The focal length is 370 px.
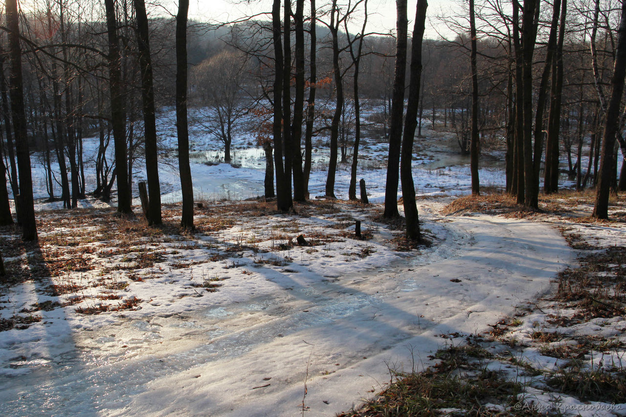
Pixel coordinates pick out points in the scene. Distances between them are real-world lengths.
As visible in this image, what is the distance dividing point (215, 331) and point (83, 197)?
3008 centimetres

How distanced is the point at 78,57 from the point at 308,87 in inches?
454

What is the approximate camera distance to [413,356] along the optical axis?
3.80m

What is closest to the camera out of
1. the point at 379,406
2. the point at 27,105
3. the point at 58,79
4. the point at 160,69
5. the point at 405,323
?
the point at 379,406

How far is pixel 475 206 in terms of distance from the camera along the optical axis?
52.5ft

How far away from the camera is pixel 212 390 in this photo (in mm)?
3299

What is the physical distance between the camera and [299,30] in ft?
46.2

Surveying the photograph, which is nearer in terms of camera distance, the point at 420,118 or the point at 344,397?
the point at 344,397

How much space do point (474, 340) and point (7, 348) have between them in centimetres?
510

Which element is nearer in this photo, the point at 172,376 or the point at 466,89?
the point at 172,376

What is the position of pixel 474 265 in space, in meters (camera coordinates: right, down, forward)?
(3.19, 1.12, 7.35)

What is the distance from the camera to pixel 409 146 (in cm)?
933

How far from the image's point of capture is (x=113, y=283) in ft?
20.0

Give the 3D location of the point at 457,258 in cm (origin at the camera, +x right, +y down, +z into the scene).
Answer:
(313, 107, 805)

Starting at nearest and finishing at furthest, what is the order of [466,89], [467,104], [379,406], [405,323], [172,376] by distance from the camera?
[379,406], [172,376], [405,323], [466,89], [467,104]

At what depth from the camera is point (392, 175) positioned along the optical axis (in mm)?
12016

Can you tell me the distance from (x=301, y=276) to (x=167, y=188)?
3153cm

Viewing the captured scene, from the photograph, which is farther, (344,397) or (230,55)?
(230,55)

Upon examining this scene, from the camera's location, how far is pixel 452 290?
5902 mm

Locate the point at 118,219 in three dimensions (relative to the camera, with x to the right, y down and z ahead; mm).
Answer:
(-7184, 407, 13766)

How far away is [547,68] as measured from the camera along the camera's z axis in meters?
14.1

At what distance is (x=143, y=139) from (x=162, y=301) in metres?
20.5

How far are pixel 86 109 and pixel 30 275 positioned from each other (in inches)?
1076
